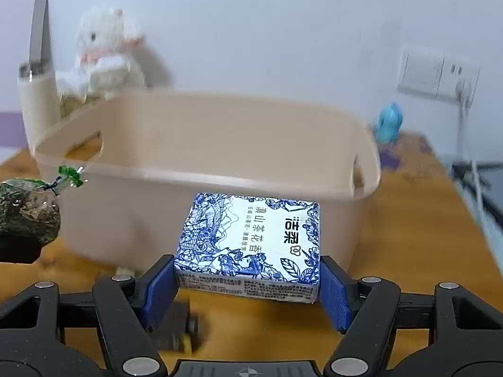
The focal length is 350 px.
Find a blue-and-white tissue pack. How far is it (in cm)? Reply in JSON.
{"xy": [250, 243], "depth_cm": 13.7}
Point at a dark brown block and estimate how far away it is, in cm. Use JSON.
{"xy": [179, 328], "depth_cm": 23.4}
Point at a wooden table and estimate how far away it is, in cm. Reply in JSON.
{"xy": [416, 219], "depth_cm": 41.5}
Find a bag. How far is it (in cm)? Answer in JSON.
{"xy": [18, 212], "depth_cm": 18.4}
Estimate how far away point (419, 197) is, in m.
0.462
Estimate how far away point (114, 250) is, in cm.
29.4
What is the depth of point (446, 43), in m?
0.584
